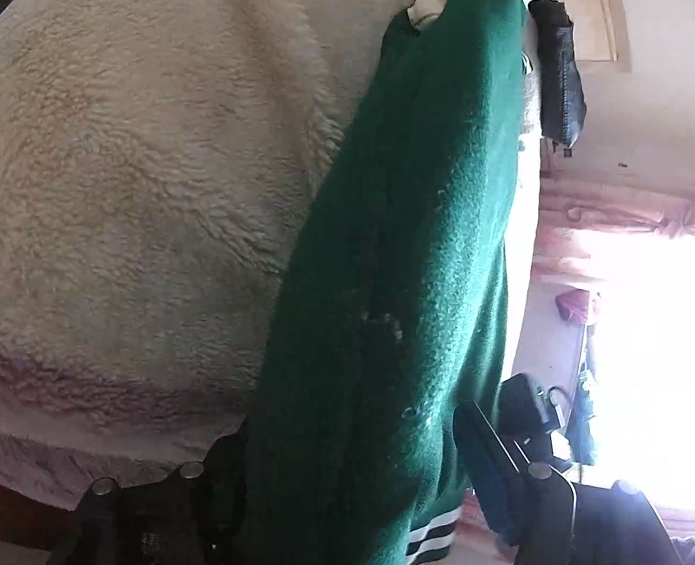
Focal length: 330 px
- Guess how far the green sleeve near (404, 274) is from the lens. No need to be exact.
- 8 cm
- Estimate the camera's range to the cream fleece near (119, 194). No need to be exact.
- 9 cm
- camera to pixel (296, 186) distance pls
No need to be exact.
- 14 cm
